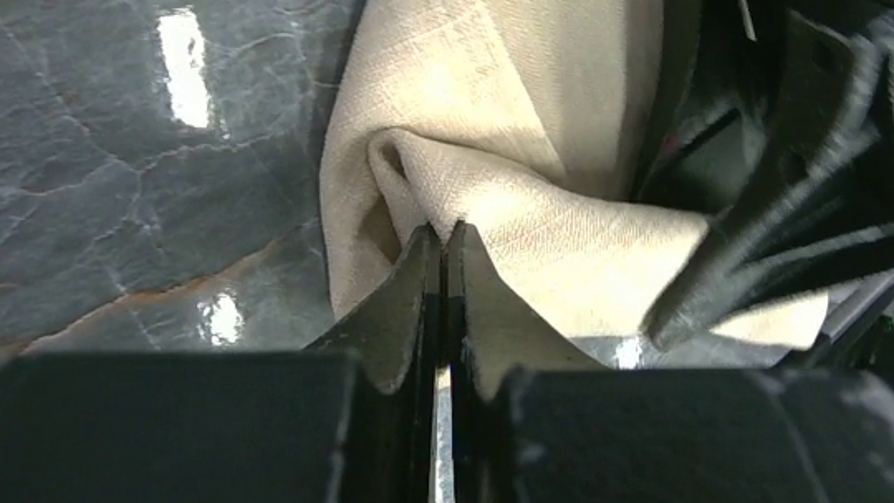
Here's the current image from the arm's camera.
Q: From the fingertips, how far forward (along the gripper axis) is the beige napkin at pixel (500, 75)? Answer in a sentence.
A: The axial distance from the jaws to the beige napkin at pixel (500, 75) is 3.8 centimeters.
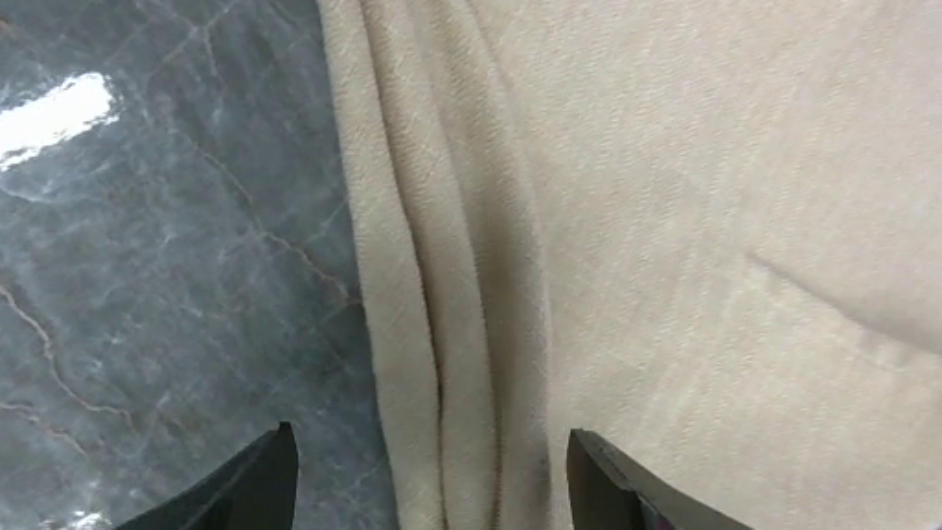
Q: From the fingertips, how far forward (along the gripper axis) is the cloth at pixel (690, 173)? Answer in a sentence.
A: The axial distance from the jaws to the cloth at pixel (690, 173) is 7.6 centimeters.
